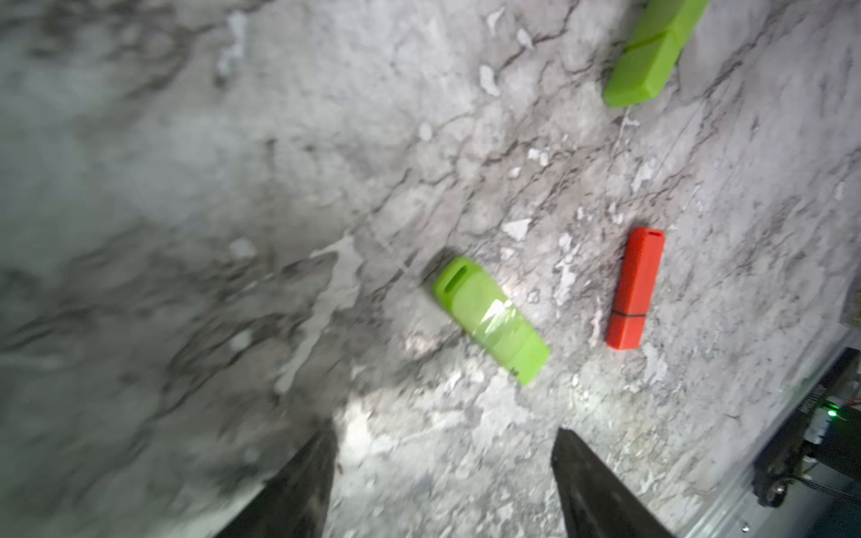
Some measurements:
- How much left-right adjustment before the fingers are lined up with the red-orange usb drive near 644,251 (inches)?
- Looks like 3.6 in to the right.
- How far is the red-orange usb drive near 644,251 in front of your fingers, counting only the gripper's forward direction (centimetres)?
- 6.3 cm from the fingertips.
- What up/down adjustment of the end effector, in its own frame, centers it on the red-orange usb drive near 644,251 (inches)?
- It's 1.4 in up in the gripper's frame.
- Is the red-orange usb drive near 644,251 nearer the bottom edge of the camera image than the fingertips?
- No.
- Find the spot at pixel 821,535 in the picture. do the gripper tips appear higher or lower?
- In the picture, the gripper tips appear higher than the spot at pixel 821,535.
